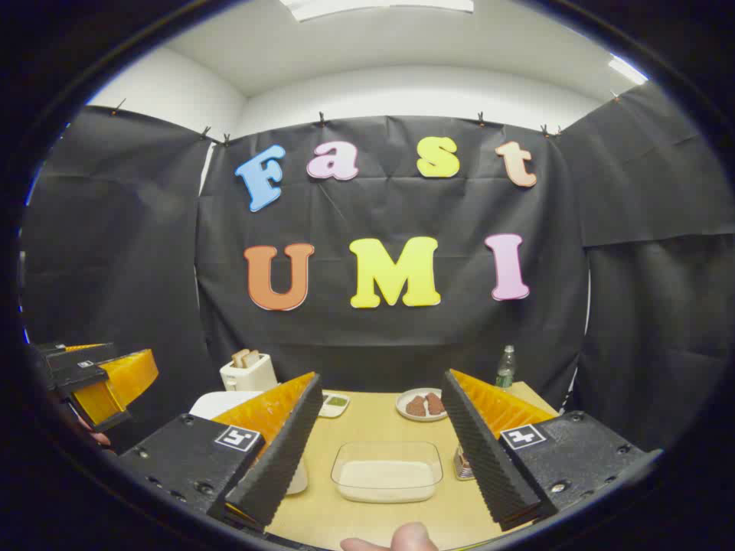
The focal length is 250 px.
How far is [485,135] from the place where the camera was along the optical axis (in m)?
1.006

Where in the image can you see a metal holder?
(462, 463)

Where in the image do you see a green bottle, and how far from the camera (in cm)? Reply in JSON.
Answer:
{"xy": [506, 367], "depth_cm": 68.0}

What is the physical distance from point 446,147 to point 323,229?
2.473 ft

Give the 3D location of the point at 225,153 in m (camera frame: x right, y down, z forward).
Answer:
(-0.721, -0.698, 0.937)

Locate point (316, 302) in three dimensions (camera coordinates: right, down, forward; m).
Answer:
(-0.206, 0.123, 0.969)

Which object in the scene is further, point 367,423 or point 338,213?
point 338,213

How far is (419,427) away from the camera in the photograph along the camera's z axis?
588 millimetres

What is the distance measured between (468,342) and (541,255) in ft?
1.812

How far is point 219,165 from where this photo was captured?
93.5cm

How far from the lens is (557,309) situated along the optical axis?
33.64 inches

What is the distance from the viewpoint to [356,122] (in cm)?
103.3

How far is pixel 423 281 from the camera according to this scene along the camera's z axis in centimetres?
95.7

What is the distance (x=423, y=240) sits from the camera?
0.979m

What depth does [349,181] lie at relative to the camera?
3.316ft

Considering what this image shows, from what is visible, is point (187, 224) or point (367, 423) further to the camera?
point (187, 224)

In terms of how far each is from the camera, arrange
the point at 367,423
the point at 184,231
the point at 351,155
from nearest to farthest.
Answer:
the point at 367,423, the point at 184,231, the point at 351,155

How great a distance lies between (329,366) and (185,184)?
1146mm

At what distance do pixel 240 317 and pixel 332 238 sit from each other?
1.800ft
